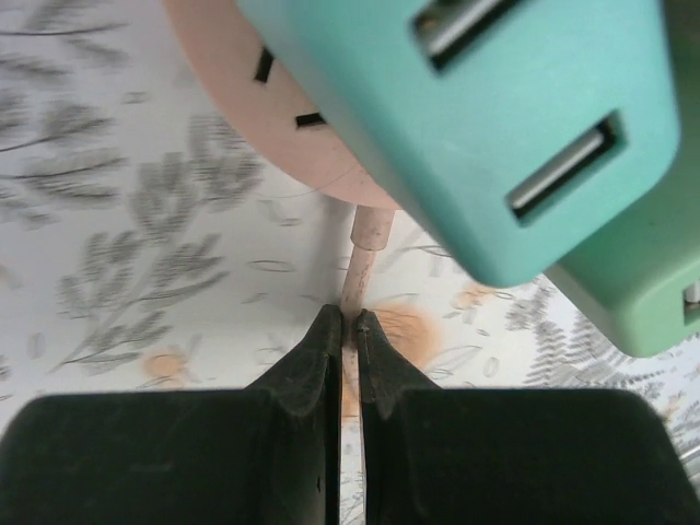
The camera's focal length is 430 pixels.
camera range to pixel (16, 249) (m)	0.116
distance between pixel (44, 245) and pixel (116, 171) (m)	0.031
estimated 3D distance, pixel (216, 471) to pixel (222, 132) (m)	0.095
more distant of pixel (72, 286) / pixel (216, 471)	pixel (72, 286)
